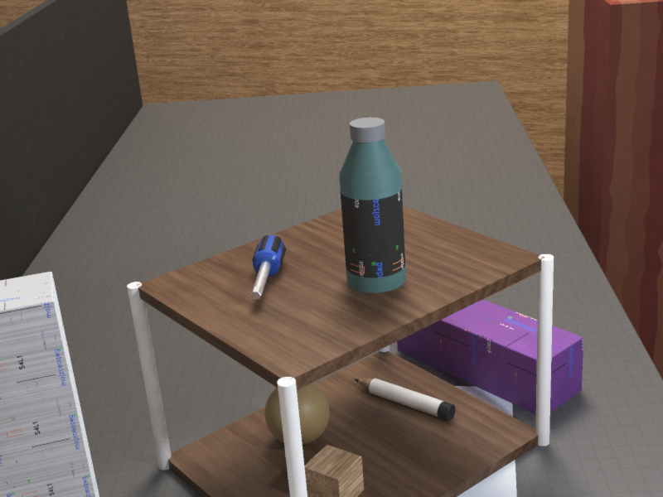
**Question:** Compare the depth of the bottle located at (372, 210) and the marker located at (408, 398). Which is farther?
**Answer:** marker

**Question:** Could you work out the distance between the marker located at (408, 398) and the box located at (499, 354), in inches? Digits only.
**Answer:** 4

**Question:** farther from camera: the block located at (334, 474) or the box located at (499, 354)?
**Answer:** box

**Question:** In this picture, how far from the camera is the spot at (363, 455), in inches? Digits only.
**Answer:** 38

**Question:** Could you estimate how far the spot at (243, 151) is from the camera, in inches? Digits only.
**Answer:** 76

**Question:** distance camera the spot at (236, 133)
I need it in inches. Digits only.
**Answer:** 81

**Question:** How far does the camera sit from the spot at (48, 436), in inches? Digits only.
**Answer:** 28

